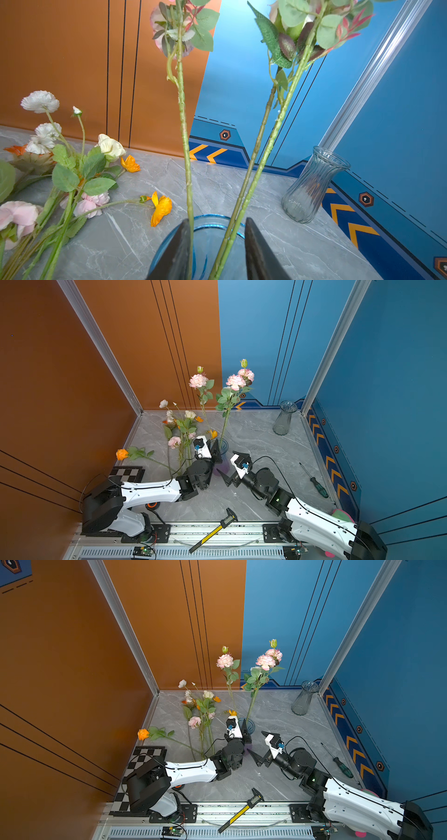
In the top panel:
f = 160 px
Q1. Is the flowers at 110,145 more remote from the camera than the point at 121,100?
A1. No

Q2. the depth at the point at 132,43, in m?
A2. 0.444 m

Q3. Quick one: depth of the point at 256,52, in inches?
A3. 20.0 in

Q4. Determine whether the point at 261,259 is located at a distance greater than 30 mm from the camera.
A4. Yes

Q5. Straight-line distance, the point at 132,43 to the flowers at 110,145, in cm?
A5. 27.3 cm

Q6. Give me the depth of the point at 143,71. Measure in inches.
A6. 18.8 in

